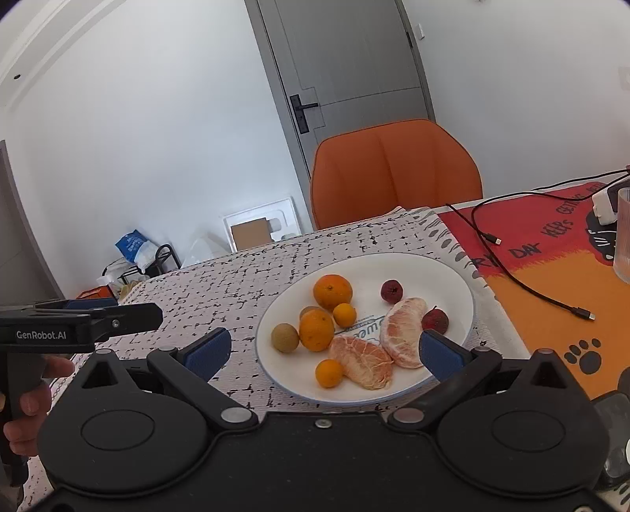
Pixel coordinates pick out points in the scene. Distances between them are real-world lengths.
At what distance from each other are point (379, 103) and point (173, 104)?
1261mm

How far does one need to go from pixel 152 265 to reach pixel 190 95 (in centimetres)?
115.7

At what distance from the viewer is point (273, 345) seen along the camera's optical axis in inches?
10.59

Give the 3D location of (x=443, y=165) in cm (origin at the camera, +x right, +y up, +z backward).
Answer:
(33.4, 26.2, -74.1)

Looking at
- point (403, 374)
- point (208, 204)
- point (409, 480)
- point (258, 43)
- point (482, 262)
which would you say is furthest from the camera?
point (208, 204)

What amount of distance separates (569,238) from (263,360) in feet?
1.437

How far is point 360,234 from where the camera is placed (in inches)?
19.82

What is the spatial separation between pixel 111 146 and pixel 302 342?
2.153 metres

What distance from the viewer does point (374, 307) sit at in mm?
315

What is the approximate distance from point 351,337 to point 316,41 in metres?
1.700

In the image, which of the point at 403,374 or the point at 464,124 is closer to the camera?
the point at 403,374

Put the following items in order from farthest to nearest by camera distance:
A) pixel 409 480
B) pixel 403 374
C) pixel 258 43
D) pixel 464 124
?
pixel 258 43 > pixel 464 124 > pixel 403 374 > pixel 409 480

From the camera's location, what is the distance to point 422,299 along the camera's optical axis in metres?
0.289

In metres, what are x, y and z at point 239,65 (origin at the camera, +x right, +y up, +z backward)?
(-0.492, 1.134, -1.397)

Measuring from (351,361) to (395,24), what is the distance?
1.837 metres

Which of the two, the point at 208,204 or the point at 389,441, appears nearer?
the point at 389,441

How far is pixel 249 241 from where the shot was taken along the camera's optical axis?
181.6 cm

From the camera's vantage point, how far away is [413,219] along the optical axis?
48.8cm

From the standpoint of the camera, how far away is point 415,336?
0.242 m

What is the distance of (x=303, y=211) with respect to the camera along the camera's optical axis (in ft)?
5.934

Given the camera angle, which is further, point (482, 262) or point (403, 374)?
point (482, 262)

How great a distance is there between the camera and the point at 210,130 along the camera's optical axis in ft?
5.161

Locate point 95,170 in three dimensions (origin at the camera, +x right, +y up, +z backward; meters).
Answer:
(-1.700, 0.668, -1.624)
